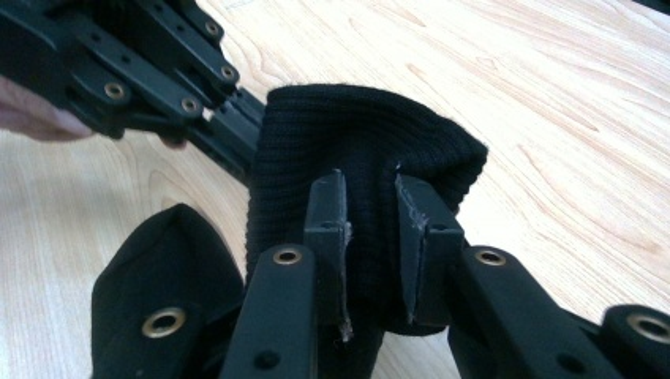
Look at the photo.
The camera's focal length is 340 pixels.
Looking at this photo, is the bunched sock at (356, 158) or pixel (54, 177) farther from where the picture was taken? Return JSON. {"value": "pixel (54, 177)"}
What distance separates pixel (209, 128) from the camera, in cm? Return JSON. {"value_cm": 13.5}
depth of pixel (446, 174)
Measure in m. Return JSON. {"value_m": 0.093}
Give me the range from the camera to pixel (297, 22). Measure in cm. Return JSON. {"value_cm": 34.4}
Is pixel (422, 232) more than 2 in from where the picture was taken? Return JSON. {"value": true}
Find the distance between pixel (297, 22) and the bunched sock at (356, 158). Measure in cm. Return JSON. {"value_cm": 29.9}
